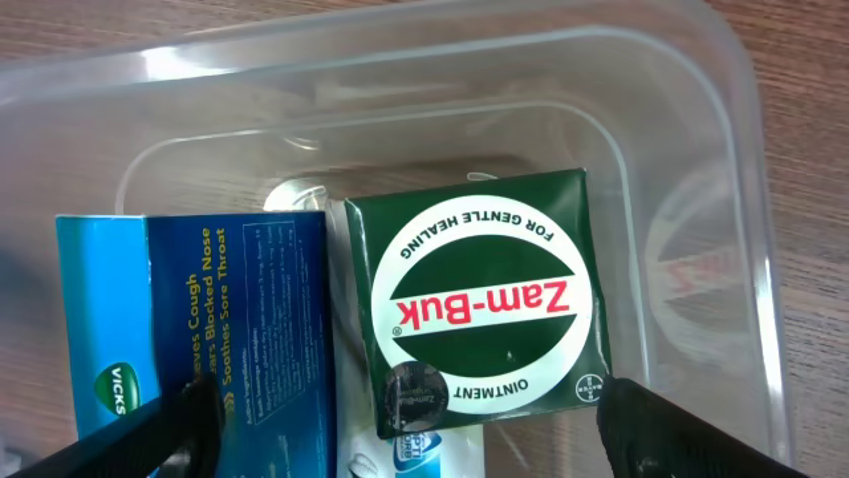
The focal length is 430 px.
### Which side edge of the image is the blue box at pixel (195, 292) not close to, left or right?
right

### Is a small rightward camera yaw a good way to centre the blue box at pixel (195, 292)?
no

